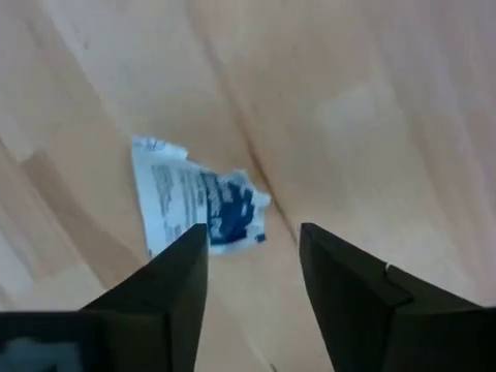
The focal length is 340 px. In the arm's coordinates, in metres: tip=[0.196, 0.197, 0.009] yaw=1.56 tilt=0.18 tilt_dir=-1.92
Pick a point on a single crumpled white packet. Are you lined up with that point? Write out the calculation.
Single crumpled white packet: at (195, 205)
Going straight down, the gripper lands at: (266, 219)
Gap right in the picture: about -0.026 m
Gap up in the picture: about 0.006 m
Picture right, in the arm's axes = (cos(yaw), sin(yaw)) = (cos(1.56), sin(1.56)) = (0.011, 1.000)
Picture up, in the arm's axes = (-sin(yaw), cos(yaw)) = (-1.000, 0.011)
Move = gap right * picture right + gap up * picture up = -0.026 * (0.011, 1.000) + 0.006 * (-1.000, 0.011) = (-0.006, -0.026) m
Target = tip + move = (0.196, 0.197) + (-0.006, -0.026) = (0.190, 0.171) m
Length of the move = sqrt((-0.006)^2 + (-0.026)^2) = 0.027 m
Lined up (within 0.02 m)? 0.027 >= 0.02, so no
